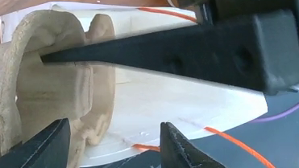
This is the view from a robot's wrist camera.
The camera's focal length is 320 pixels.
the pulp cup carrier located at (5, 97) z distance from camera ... 4.8 inches
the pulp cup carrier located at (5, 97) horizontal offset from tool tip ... 1.6 inches left
